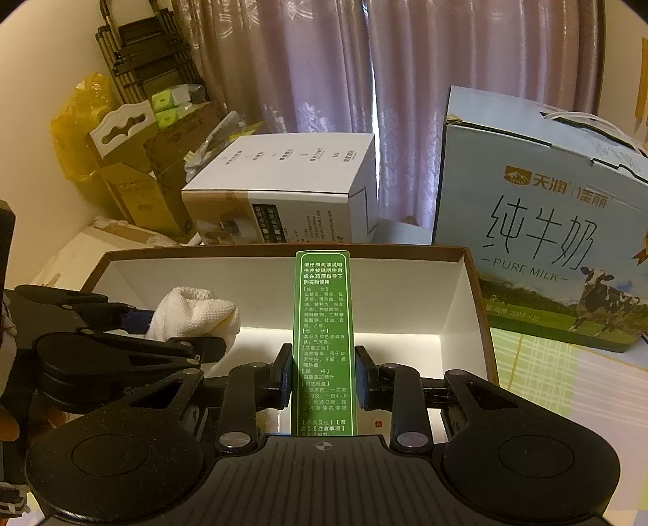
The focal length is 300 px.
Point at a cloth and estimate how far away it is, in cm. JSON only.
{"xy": [194, 316], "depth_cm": 18.4}
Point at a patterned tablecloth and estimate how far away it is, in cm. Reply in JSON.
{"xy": [567, 383], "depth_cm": 21.8}
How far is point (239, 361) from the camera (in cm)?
29.1
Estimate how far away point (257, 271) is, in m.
0.246
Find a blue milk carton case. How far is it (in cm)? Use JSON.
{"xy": [547, 242], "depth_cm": 18.2}
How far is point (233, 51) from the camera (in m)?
1.099
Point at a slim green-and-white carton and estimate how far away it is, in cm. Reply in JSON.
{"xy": [322, 323], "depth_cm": 13.4}
